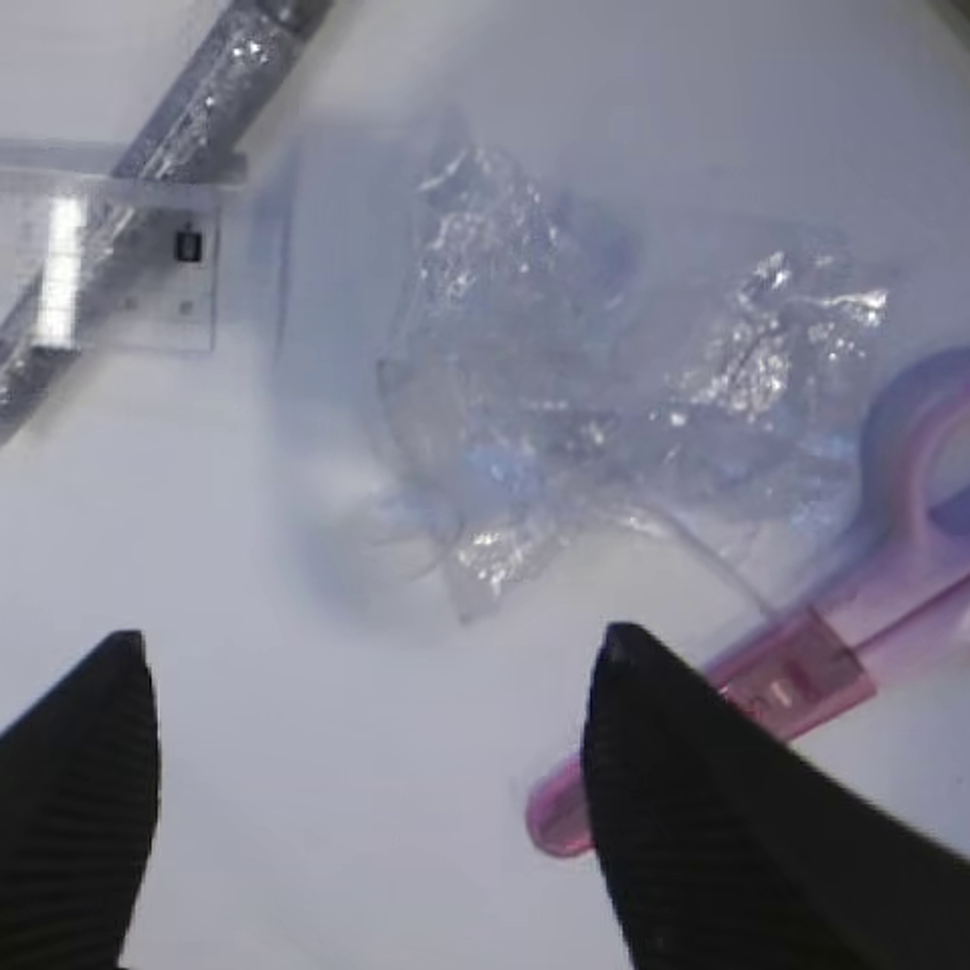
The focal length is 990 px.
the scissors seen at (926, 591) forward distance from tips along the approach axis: 0.04 m
